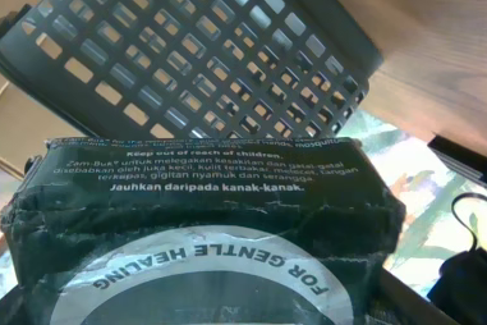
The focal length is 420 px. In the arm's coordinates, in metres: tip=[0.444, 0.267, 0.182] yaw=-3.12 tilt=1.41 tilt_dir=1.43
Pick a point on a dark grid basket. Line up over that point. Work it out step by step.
Dark grid basket: at (171, 46)
Where the gripper would land: above the image
Offset right in the image ≈ -0.053 m
Offset up in the image ≈ -0.328 m
Image right, in the arm's axes = (cos(yaw), sin(yaw)) = (cos(-3.12), sin(-3.12)) = (-1.000, -0.022)
Image up, in the arm's axes = (-sin(yaw), cos(yaw)) = (0.022, -1.000)
Move = offset right × image right + offset up × image up = -0.053 × (-1.000, -0.022) + (-0.328) × (0.022, -1.000) = (0.046, 0.329) m
Target = tip + move = (0.444, 0.267) + (0.046, 0.329) = (0.490, 0.596) m
Length of the move = √(0.046² + 0.329²) = 0.332 m
Lined up before moving (within 0.02 m)? 0.332 ≥ 0.02, so no
